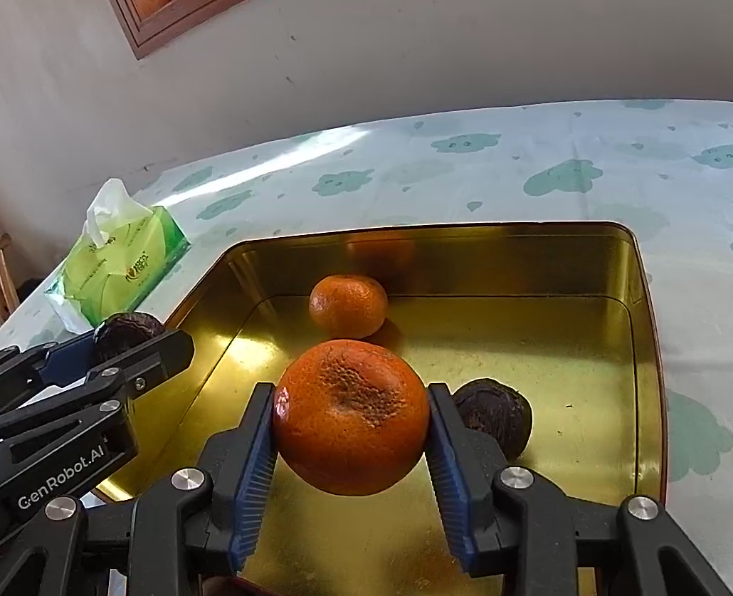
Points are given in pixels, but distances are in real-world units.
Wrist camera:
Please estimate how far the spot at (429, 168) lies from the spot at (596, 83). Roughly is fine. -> 295 millimetres
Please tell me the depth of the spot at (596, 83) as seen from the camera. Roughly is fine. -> 455 millimetres
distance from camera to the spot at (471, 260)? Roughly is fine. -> 223 millimetres
